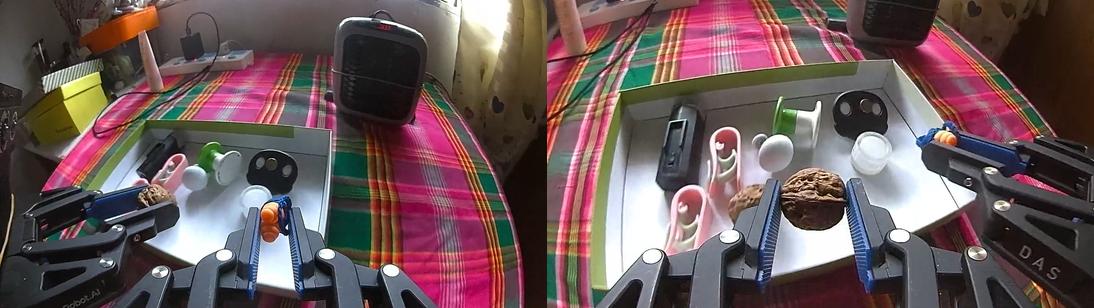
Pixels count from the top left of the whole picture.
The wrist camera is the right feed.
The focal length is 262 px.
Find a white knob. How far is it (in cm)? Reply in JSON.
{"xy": [776, 152], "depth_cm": 16.3}
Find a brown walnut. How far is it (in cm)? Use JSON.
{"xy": [814, 198], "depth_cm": 10.4}
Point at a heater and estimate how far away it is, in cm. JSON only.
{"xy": [896, 1], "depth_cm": 27.1}
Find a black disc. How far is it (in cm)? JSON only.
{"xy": [860, 113], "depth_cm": 20.1}
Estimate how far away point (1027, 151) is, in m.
0.113
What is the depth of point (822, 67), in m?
0.212
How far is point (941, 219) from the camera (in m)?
0.128
